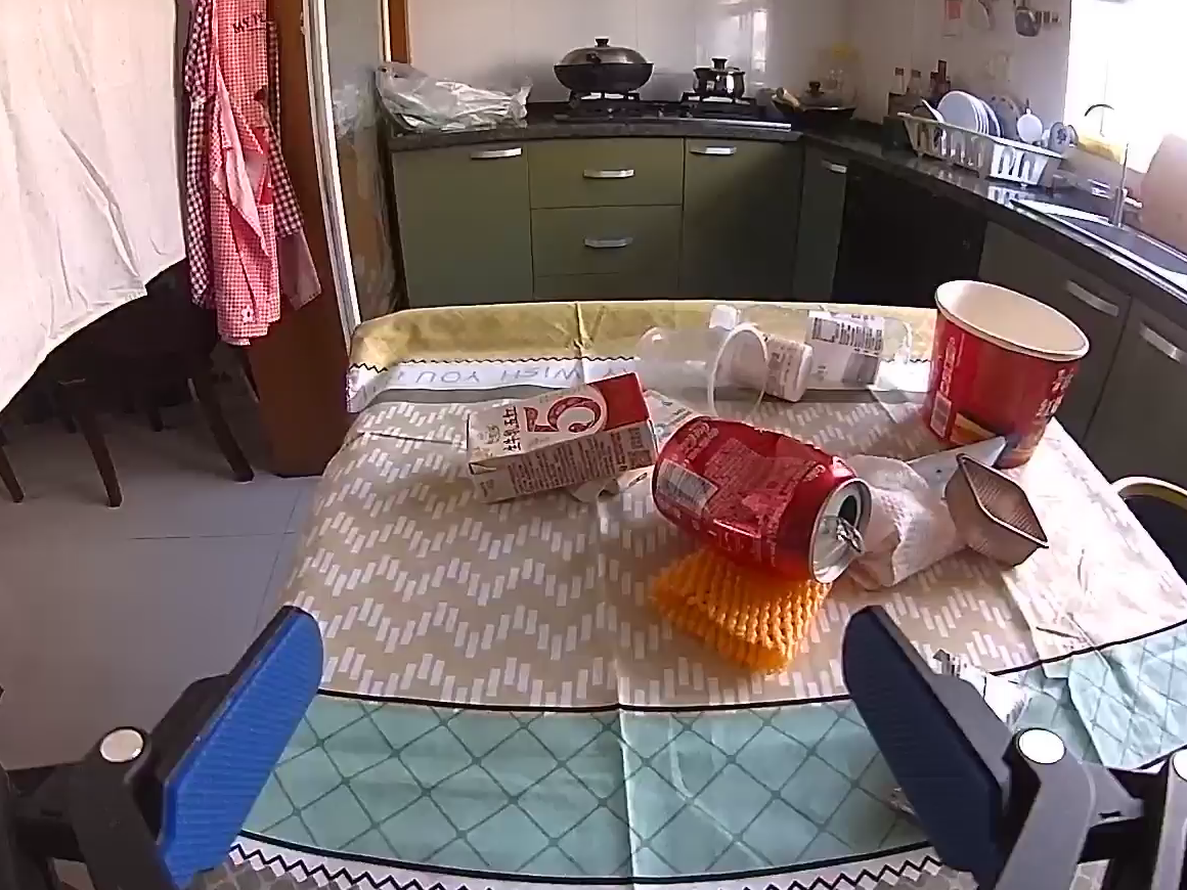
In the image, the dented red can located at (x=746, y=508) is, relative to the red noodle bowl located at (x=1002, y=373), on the left.
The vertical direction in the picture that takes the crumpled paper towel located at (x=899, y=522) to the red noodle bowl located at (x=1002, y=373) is up.
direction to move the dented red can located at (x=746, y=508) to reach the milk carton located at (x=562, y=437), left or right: left
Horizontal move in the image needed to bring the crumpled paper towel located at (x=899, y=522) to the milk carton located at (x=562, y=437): left.
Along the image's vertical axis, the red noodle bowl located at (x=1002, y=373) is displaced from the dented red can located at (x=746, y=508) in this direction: up.
